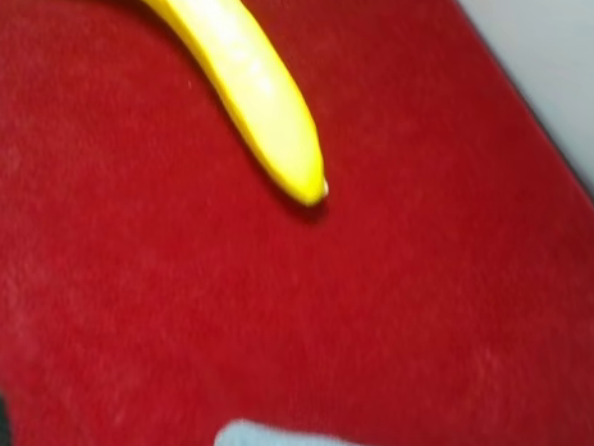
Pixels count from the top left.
banana position in the image:
(190, 23)
3D distance between point (4, 192) and point (567, 424) (cm):
30.3
